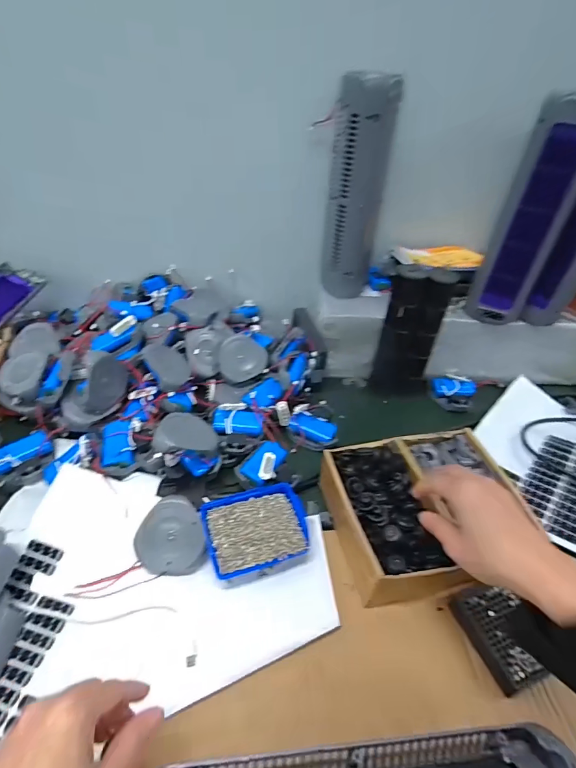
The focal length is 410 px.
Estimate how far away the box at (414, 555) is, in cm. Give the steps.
Opposite edges: (340, 546), (511, 482)
Real size: about 21.5 cm
Apparent size = sqrt((511 - 340)^2 + (546 - 482)^2) = 183 px
Distance = focal length * real size / apparent size = 410 * 21.5 / 183 = 48.2 cm
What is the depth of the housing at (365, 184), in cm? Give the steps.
Opposite edges: (375, 72), (332, 296)
Real size: about 34.4 cm
Apparent size = sqrt((375 - 332)^2 + (296 - 72)^2) = 228 px
Distance = focal length * real size / apparent size = 410 * 34.4 / 228 = 61.9 cm
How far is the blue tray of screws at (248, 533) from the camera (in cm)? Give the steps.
Opposite edges: (206, 546), (306, 517)
Real size: about 11.9 cm
Apparent size = sqrt((306 - 206)^2 + (546 - 517)^2) = 104 px
Distance = focal length * real size / apparent size = 410 * 11.9 / 104 = 46.9 cm
